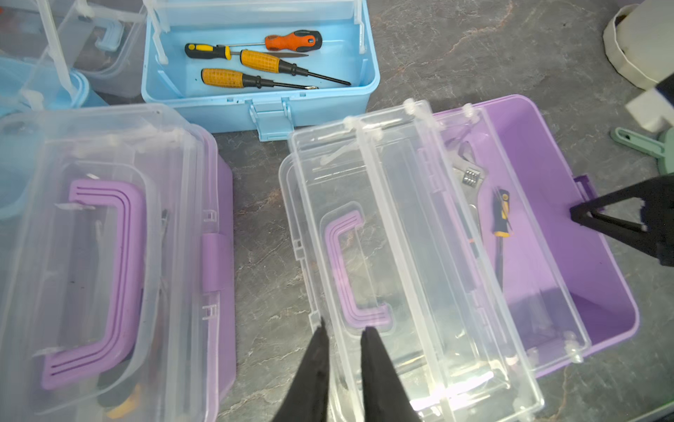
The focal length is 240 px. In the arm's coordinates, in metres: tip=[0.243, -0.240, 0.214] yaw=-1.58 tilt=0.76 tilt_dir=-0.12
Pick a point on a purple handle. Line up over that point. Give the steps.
Purple handle: pixel (71, 365)
Where the gripper would land: (322, 301)
Error right in the image: about -0.161 m
Error up in the image: about -0.025 m
Image right, in the arm's axes = (cos(yaw), sin(yaw)) = (cos(-1.58), sin(-1.58)) = (-0.009, -1.000)
Image up, in the arm's axes = (-sin(yaw), cos(yaw)) = (1.000, -0.009)
Move = error right * image right + error up * image up = -0.161 * (-0.009, -1.000) + (-0.025) * (1.000, -0.009) = (-0.024, 0.161) m
Target = tip + move = (0.243, -0.240) + (-0.024, 0.161) = (0.219, -0.079) m
Length of the move = sqrt((-0.024)^2 + 0.161^2) = 0.163 m
Lined up before the move (within 0.02 m)? 0.163 >= 0.02, so no
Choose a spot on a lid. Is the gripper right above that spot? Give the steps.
Lid: pixel (108, 205)
Where the gripper would land: (322, 301)
Error right in the image: about -0.164 m
Error up in the image: about 0.072 m
Image right, in the arm's axes = (cos(yaw), sin(yaw)) = (cos(-1.58), sin(-1.58)) = (-0.009, -1.000)
Image up, in the arm's axes = (-sin(yaw), cos(yaw)) = (1.000, -0.009)
Move = error right * image right + error up * image up = -0.164 * (-0.009, -1.000) + 0.072 * (1.000, -0.009) = (0.073, 0.163) m
Target = tip + move = (0.243, -0.240) + (0.073, 0.163) = (0.316, -0.077) m
Length of the move = sqrt(0.073^2 + 0.163^2) = 0.179 m
Lined up (within 0.02 m)? 0.179 >= 0.02, so no
